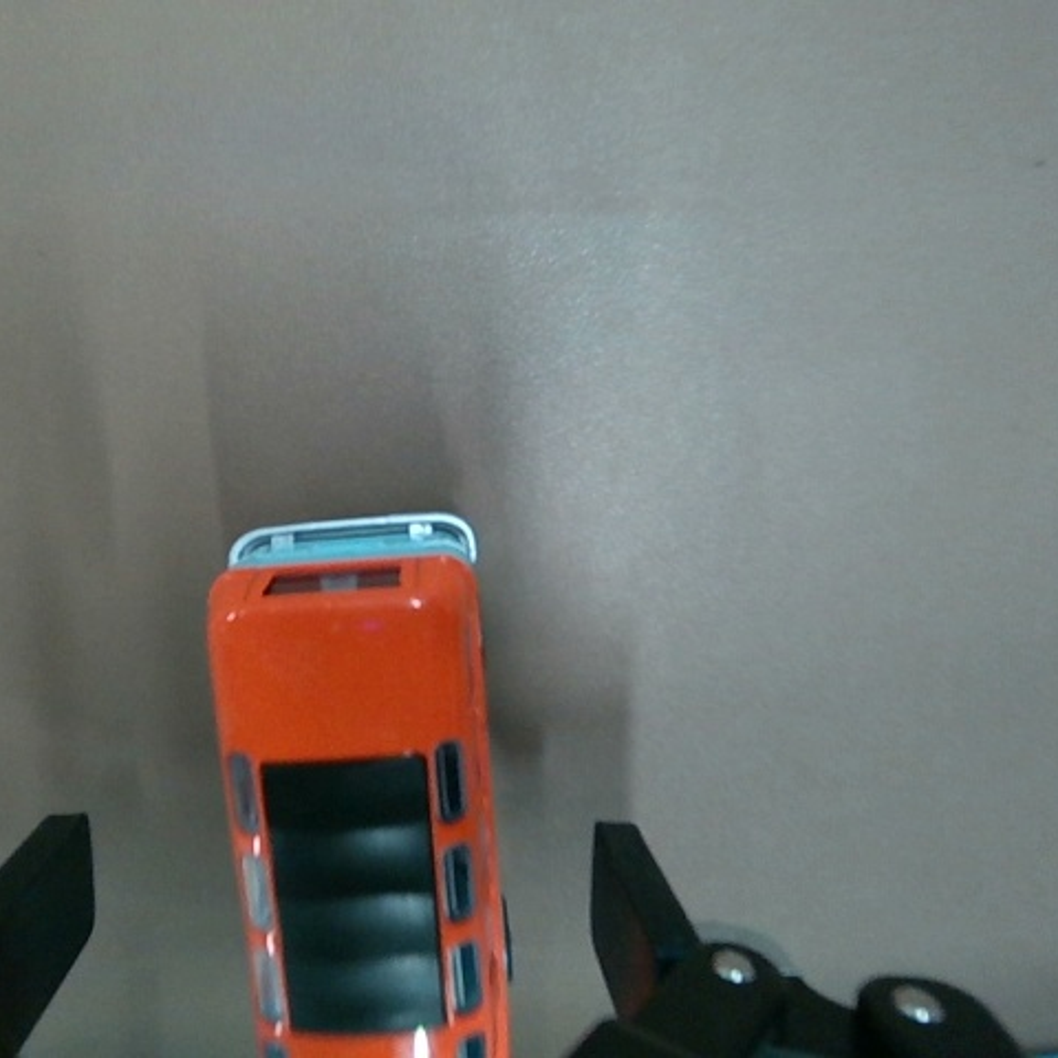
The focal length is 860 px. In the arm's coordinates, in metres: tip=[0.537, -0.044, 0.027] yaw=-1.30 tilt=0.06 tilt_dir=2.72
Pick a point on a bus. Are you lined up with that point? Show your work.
Bus: pixel (353, 794)
Spot straight below the gripper: (350, 842)
Offset right in the picture ~ 0.004 m
Offset up in the picture ~ 0.025 m
Picture right, in the arm's axes = (cos(yaw), sin(yaw)) = (cos(-1.30), sin(-1.30)) = (0.267, -0.964)
Picture up, in the arm's axes = (-sin(yaw), cos(yaw)) = (0.964, 0.267)
Move = offset right * picture right + offset up * picture up = 0.004 * (0.267, -0.964) + 0.025 * (0.964, 0.267) = (0.025, 0.003) m
Target = tip + move = (0.537, -0.044) + (0.025, 0.003) = (0.562, -0.041) m
Length of the move = sqrt(0.025**2 + 0.003**2) = 0.025 m
Lined up (within 0.02 m)? 0.025 >= 0.02, so no
